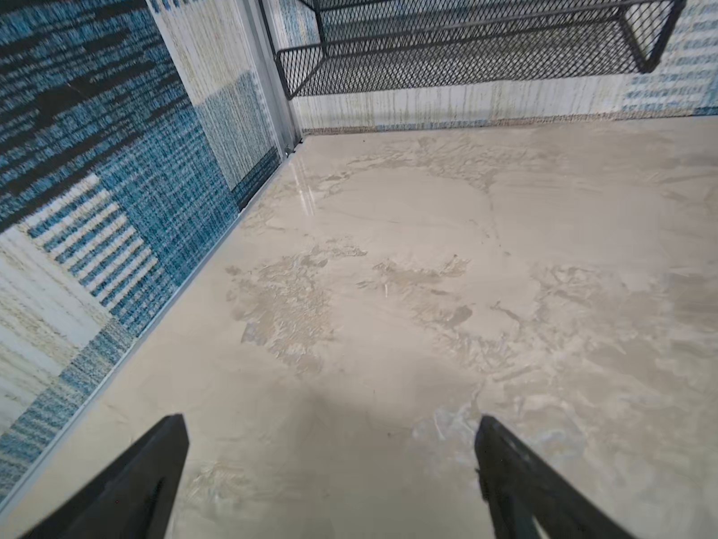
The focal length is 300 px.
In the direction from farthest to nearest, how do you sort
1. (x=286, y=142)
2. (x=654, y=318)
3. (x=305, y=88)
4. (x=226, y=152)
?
(x=286, y=142), (x=226, y=152), (x=305, y=88), (x=654, y=318)

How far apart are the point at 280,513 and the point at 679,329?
23.8cm

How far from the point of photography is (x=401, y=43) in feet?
1.231

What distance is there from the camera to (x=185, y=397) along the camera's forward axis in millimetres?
201

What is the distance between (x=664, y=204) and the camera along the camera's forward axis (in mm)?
255

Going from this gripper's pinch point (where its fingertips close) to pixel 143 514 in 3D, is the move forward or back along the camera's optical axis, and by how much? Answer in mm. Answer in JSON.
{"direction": "back", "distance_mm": 26}

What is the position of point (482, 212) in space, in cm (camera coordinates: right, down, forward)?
(10.8, -4.9, 28.2)

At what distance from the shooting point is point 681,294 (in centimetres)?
20.5

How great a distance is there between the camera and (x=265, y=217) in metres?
0.331

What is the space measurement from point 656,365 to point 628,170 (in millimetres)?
188

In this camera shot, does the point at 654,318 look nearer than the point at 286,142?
Yes

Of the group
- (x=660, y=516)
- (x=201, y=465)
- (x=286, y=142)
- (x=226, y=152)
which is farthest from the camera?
(x=286, y=142)

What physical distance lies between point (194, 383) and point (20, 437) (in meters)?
0.162

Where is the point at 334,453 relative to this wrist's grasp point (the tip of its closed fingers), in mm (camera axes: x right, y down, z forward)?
(-4, 47, 75)

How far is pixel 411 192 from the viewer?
12.63 inches

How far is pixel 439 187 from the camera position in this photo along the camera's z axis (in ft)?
1.042

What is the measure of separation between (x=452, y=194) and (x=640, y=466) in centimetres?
22.0

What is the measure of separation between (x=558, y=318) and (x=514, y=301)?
0.082 ft

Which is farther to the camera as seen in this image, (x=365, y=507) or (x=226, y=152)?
(x=226, y=152)

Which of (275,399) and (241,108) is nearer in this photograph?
(275,399)

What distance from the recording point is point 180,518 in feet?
0.511

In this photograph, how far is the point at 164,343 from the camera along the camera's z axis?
9.18 inches

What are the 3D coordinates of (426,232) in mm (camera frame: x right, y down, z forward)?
(58, -31, 276)

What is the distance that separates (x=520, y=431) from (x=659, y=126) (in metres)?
0.346

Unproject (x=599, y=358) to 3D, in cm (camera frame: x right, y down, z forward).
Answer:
(13.3, 4.6, 18.6)

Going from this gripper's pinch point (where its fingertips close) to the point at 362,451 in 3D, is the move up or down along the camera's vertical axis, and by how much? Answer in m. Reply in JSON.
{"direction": "down", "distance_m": 0.045}

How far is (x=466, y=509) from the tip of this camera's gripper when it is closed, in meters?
0.098
